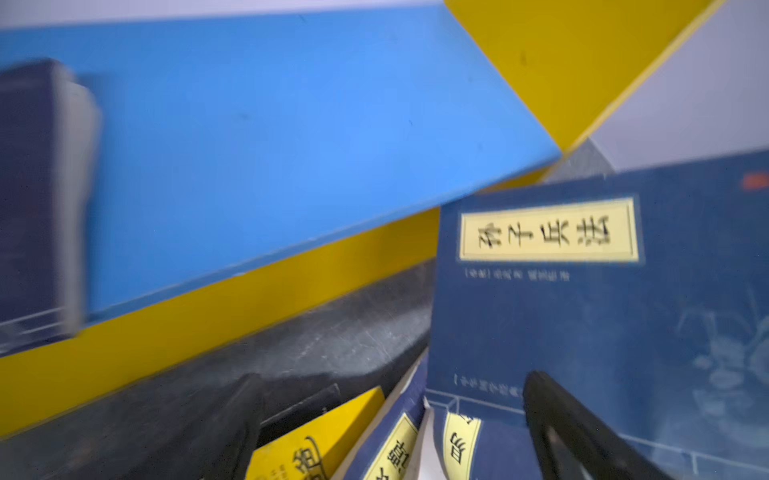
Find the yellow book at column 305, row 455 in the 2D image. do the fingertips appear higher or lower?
higher
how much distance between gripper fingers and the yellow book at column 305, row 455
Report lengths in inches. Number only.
5.5
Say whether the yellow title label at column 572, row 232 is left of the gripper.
nope
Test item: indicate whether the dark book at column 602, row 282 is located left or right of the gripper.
right
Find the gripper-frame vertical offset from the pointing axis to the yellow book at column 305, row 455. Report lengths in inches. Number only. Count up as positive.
-4.8
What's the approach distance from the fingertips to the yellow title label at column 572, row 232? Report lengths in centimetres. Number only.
6.8
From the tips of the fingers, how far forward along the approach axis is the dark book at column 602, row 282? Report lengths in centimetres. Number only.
4.6
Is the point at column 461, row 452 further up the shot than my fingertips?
nope
